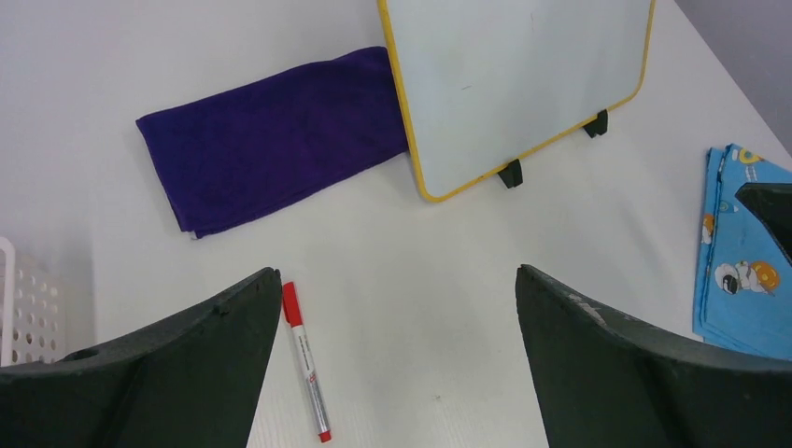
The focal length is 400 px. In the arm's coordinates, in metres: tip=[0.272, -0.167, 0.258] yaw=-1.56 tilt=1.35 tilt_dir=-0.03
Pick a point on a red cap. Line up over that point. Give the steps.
Red cap: at (292, 315)
Where the gripper would land: (357, 364)
Gap right in the picture ≈ -0.061 m
Gap up in the picture ≈ 0.042 m
Picture right, in the arm's axes = (cos(yaw), sin(yaw)) = (cos(-1.56), sin(-1.56)) = (0.011, -1.000)
Picture up, in the arm's axes = (-sin(yaw), cos(yaw)) = (1.000, 0.011)
Move = gap right * picture right + gap up * picture up = -0.061 * (0.011, -1.000) + 0.042 * (1.000, 0.011) = (0.041, 0.061) m
Goal = tip + move = (0.272, -0.167) + (0.041, 0.061) = (0.313, -0.106) m
Length of the move = sqrt(0.041^2 + 0.061^2) = 0.073 m
Lined up before moving (within 0.02 m)? 0.073 >= 0.02, so no
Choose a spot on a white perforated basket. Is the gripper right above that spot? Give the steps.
White perforated basket: at (31, 289)
Where the gripper would land: (357, 364)
Gap right in the picture ≈ -0.251 m
Gap up in the picture ≈ 0.043 m
Picture right, in the arm's axes = (cos(yaw), sin(yaw)) = (cos(-1.56), sin(-1.56)) = (0.011, -1.000)
Picture up, in the arm's axes = (-sin(yaw), cos(yaw)) = (1.000, 0.011)
Move = gap right * picture right + gap up * picture up = -0.251 * (0.011, -1.000) + 0.043 * (1.000, 0.011) = (0.040, 0.251) m
Goal = tip + move = (0.272, -0.167) + (0.040, 0.251) = (0.312, 0.084) m
Length of the move = sqrt(0.040^2 + 0.251^2) = 0.254 m
Lined up (within 0.02 m)? 0.254 >= 0.02, so no
